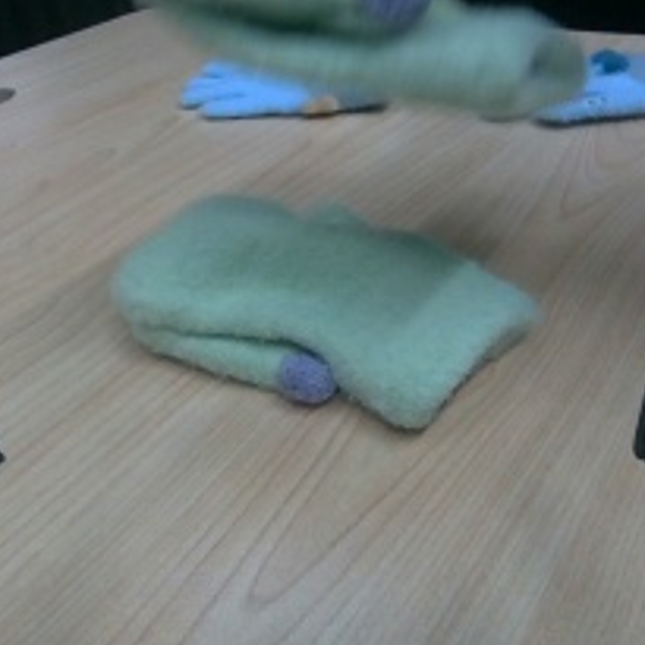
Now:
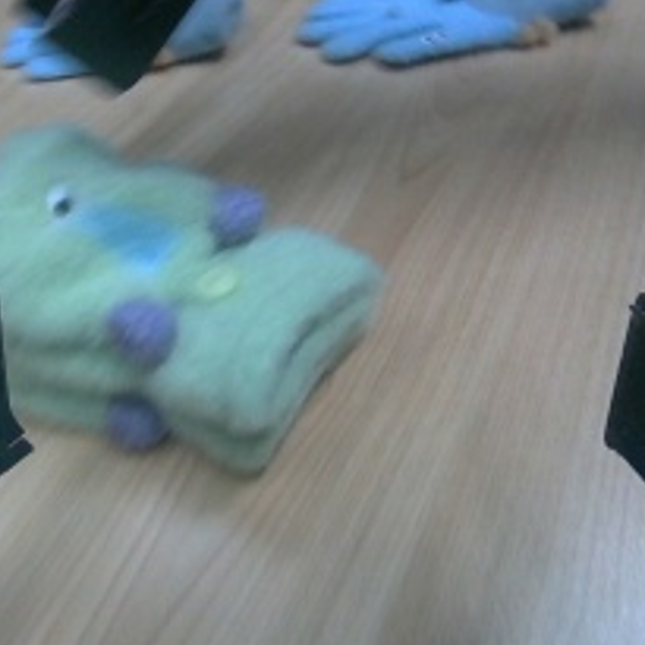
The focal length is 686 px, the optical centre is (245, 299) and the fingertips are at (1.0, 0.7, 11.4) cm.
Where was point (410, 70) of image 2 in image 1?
[569, 129]
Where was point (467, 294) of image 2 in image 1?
[632, 312]
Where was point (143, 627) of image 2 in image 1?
[309, 548]
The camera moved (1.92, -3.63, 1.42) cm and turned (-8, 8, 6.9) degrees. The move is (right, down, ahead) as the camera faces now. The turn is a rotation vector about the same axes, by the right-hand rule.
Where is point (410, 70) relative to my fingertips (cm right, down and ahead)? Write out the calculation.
In image 1: (569, 129)
Lens distortion: small
With the camera's turn undone = (569, 129) rotated by (8, -8, -6.9) degrees = (443, 3)
Shift in y = 3 - 70 = -67 px
Pixels from centre = 3 - 299 = -296 px
Depth = (focal length * move down - pixels from centre * move ahead) / shift = (686 * (-3.63) - (-296) * 1.42) / (-67) = (-2490.18 - (-420.32)) / (-67) = -2069.86 / (-67) = 30.9 cm
Right of the camera = (x - centre x) * depth / focal length = (410 - 245) * 30.9 / 686 = 7.4 cm
Down from the camera = (y - centre y) * depth / focal length = (70 - 299) * 30.9 / 686 = -10.3 cm
From the fingertips = (right, down, depth) - fingertips = (7.4, -10.3, 30.9) - (1.0, 0.7, 11.4) = (6.4, -11.0, 19.5) cm
Between the fingers? no
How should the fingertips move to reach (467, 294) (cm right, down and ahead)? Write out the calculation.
In image 1: (632, 312)
Lens distortion: small
With the camera's turn undone = (632, 312) rotated by (8, -8, -6.9) degrees = (511, 179)
Shift in y = 179 - 294 = -115 px
Pixels from centre = 179 - 299 = -120 px
Depth = (focal length * move down - pixels from centre * move ahead) / shift = (686 * (-3.63) - (-120) * 1.42) / (-115) = (-2490.18 - (-170.4)) / (-115) = -2319.78 / (-115) = 20.2 cm
Right of the camera = (x - centre x) * depth / focal length = (467 - 245) * 20.2 / 686 = 6.5 cm
Down from the camera = (y - centre y) * depth / focal length = (294 - 299) * 20.2 / 686 = -0.1 cm
From the fingertips = (right, down, depth) - fingertips = (6.5, -0.1, 20.2) - (1.0, 0.7, 11.4) = (5.5, -0.8, 8.8) cm
Between the fingers? no
